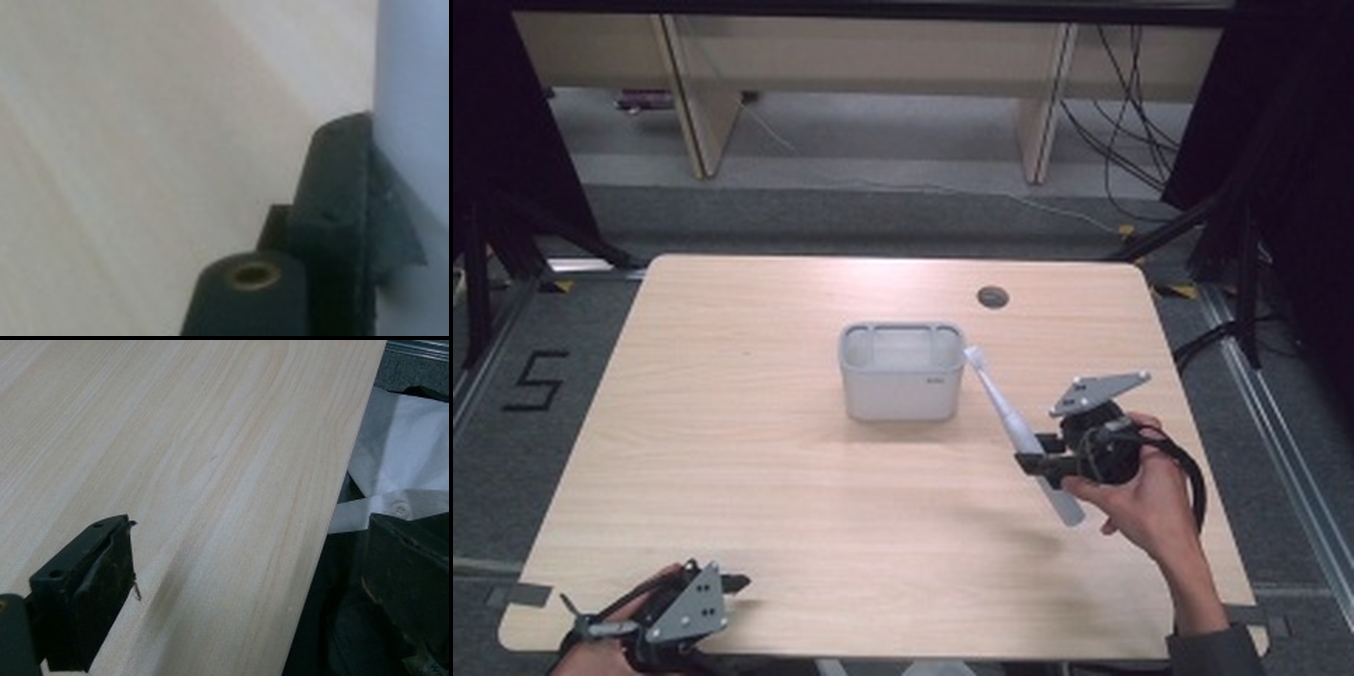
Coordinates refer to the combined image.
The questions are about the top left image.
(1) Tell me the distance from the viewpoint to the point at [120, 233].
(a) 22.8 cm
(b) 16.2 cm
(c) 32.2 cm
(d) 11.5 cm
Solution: (a) 22.8 cm
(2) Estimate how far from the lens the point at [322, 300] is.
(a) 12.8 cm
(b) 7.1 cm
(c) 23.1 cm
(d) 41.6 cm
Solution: (b) 7.1 cm
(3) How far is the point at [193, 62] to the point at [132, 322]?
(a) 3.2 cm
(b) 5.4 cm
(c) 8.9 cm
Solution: (c) 8.9 cm
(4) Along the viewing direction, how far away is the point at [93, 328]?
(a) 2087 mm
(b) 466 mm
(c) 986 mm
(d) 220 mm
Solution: (d) 220 mm
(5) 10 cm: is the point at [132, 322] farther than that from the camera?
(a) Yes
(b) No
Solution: (a) Yes
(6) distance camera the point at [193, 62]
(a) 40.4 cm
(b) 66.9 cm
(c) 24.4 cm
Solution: (c) 24.4 cm
